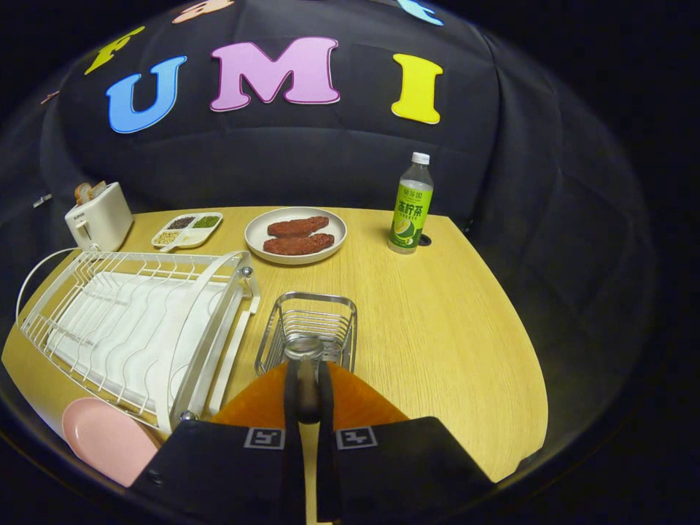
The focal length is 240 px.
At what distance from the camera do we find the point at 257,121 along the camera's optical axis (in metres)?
0.488

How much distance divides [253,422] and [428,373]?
0.232 m

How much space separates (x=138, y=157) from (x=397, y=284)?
827 millimetres

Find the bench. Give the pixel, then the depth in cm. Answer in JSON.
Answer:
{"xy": [443, 328], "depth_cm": 30.3}

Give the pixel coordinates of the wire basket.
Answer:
(310,326)

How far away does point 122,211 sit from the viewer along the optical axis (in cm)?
40.8

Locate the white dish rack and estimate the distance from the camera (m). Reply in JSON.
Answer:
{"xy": [145, 328], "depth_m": 0.226}

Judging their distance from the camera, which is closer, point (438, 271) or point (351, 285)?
point (351, 285)

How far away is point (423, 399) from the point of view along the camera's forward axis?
215mm

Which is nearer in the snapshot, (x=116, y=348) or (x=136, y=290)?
(x=116, y=348)

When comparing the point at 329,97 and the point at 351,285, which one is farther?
the point at 329,97

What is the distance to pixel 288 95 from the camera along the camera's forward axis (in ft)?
1.496

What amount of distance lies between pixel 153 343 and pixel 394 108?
788 mm

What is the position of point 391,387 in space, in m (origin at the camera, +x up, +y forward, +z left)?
(-0.154, 0.226, -0.051)

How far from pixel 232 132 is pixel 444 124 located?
2.007 ft

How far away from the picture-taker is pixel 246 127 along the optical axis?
492 mm

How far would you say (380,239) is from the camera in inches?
19.01

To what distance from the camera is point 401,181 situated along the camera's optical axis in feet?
1.279

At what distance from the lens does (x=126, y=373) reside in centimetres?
16.1

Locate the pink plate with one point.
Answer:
(106,437)

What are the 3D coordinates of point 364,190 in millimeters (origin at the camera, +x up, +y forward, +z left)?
(243, 679, -47)
